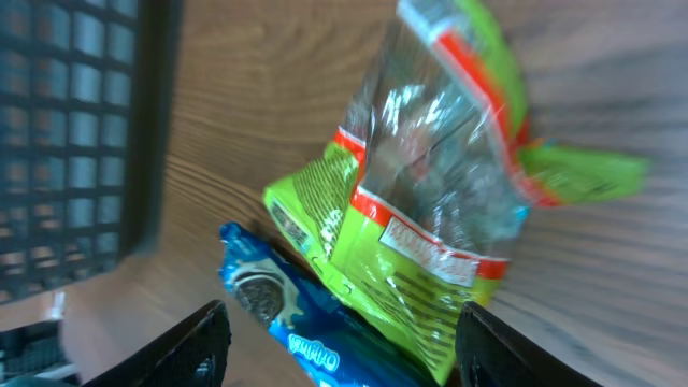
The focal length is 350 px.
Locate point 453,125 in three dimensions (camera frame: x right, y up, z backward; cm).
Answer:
(4.2, 2.5, -13.0)

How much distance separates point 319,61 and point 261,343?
0.707ft

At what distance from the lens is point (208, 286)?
318mm

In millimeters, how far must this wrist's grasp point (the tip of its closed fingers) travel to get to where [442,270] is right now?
73

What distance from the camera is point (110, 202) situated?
31.5 centimetres

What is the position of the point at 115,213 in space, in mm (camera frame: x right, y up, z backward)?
(-211, -20, -324)

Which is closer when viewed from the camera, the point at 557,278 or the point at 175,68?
the point at 557,278

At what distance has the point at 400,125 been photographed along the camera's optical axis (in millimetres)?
141

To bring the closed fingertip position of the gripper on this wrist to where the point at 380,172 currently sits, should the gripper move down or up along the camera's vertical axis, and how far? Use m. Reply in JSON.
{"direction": "up", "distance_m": 0.043}

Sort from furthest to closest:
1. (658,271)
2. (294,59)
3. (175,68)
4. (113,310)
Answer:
(113,310) > (175,68) > (294,59) > (658,271)

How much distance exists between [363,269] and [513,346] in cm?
10.2

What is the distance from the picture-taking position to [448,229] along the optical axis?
15.1 centimetres

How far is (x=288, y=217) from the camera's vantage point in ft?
0.67

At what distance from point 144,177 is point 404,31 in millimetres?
299

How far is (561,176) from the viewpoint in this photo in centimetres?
13.6

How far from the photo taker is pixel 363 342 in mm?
180

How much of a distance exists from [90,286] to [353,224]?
540 millimetres

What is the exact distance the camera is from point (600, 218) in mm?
139

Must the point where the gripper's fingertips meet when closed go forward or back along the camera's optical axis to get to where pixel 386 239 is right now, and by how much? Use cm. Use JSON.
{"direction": "forward", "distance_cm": 5.6}

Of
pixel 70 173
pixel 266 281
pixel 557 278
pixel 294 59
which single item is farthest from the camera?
pixel 70 173

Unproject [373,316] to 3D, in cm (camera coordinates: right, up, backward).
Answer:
(1.7, -6.6, -18.3)

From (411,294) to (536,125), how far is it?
0.09 meters

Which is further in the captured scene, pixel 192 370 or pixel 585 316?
pixel 585 316

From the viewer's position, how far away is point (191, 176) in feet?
1.06

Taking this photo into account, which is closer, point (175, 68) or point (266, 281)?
point (266, 281)

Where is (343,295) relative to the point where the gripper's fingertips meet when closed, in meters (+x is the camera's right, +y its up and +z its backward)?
(0.002, -0.021, -0.095)

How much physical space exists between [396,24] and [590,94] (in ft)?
0.27
